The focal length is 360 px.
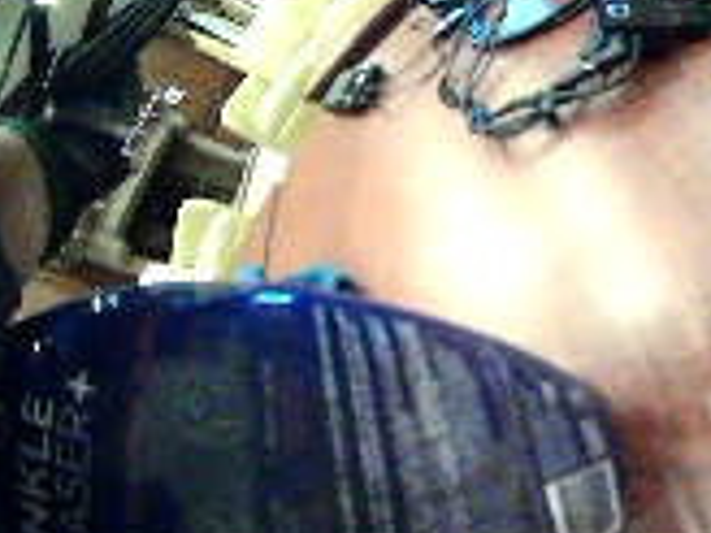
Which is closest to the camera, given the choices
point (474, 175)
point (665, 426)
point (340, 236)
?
point (665, 426)

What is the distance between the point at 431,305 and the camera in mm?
225

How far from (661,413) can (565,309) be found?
0.07m

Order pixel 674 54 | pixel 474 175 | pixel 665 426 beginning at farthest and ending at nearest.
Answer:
pixel 474 175 > pixel 674 54 > pixel 665 426

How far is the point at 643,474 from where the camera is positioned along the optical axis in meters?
0.09

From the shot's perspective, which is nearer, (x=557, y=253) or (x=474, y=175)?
(x=557, y=253)

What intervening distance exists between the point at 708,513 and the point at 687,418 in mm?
41

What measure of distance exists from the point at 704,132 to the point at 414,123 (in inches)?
10.39

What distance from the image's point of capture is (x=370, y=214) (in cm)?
33.2

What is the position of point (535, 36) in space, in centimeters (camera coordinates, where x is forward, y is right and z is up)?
(23.1, 13.5, 19.9)

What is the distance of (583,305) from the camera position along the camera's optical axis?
5.42 inches

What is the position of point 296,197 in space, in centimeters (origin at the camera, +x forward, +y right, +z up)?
(54.7, -9.3, 10.6)

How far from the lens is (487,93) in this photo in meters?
0.25

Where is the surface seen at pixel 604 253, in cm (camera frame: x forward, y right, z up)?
(13.6, 11.4, 0.8)

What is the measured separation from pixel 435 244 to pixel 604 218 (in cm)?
11.9

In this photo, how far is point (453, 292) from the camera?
0.21 metres

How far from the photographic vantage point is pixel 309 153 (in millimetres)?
587

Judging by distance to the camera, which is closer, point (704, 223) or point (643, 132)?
point (704, 223)

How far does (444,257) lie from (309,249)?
0.23m

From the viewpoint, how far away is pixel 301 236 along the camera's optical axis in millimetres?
463

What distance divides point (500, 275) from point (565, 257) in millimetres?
40

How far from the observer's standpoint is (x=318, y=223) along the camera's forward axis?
43.0 centimetres
